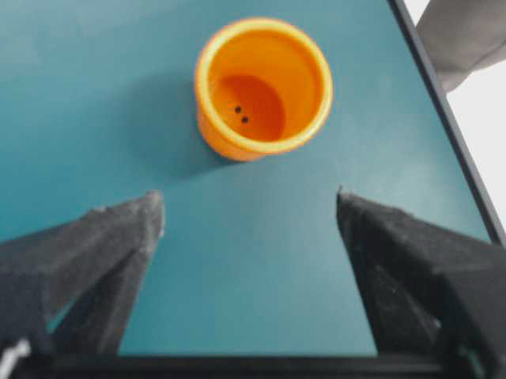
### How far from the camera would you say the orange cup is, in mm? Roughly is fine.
Around 275 millimetres.

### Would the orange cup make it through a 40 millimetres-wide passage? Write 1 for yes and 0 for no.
0

